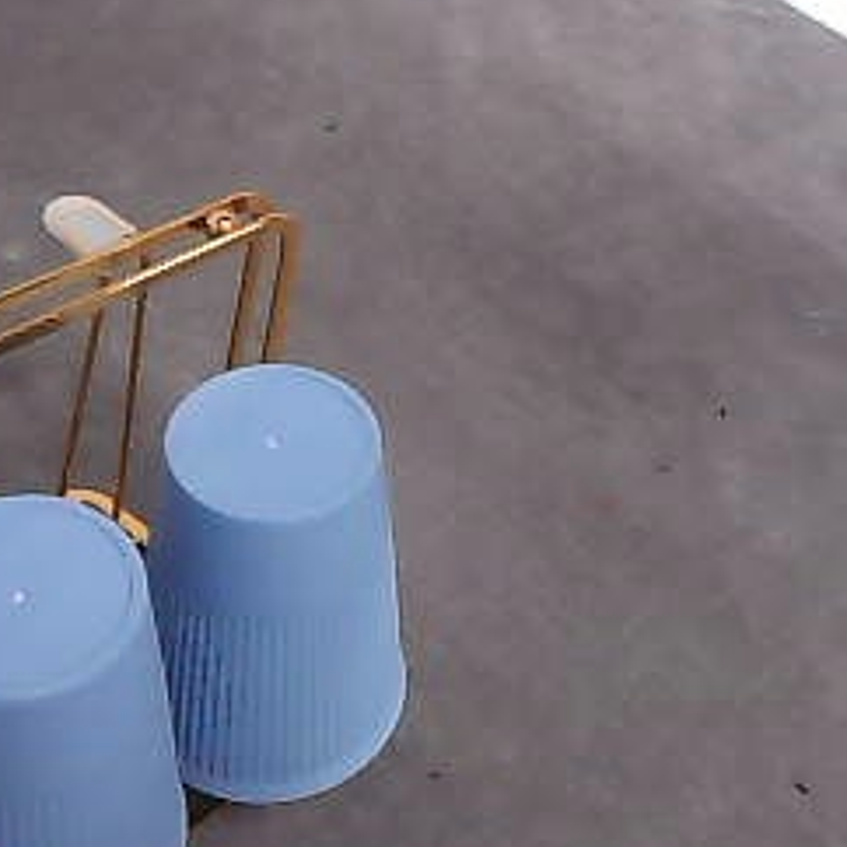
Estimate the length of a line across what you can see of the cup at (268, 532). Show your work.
Actual size ≈ 12.8 cm
Endpoints: (254, 365), (293, 801)
Size in pixels = √((293 − 254)² + (801 − 365)²) = 438 px
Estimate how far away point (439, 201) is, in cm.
78.1
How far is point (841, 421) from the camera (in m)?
0.724
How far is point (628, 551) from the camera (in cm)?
62.8
